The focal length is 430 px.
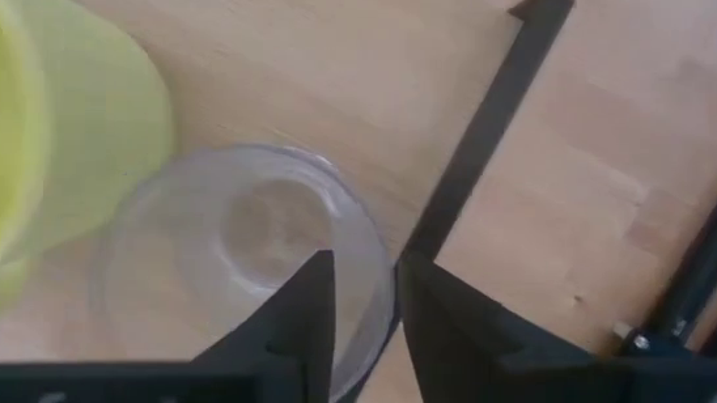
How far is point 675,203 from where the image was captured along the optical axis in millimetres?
349

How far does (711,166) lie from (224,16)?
1.242 feet

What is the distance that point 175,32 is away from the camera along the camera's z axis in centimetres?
17.1

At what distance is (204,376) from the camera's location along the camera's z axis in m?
0.034

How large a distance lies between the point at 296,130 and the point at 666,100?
31.1cm

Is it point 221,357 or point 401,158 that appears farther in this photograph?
point 401,158

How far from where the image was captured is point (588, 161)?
1.118 ft

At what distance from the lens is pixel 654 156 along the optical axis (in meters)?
0.344

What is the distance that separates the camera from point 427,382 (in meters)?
0.090

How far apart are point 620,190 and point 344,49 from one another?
276mm

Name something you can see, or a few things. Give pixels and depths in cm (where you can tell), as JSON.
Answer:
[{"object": "yellow-green mug", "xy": [35, 164], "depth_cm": 9.0}, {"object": "glass", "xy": [232, 241]}]

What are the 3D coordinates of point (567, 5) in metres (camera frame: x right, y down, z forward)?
(0.072, -0.068, 0.151)

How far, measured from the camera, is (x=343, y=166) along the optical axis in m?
0.185

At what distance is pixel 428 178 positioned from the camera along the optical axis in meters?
0.187

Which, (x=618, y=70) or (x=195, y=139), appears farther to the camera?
(x=618, y=70)

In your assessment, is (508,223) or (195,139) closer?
(195,139)

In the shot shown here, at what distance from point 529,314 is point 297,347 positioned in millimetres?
336

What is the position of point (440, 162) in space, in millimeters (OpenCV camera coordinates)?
(35, -17, 186)
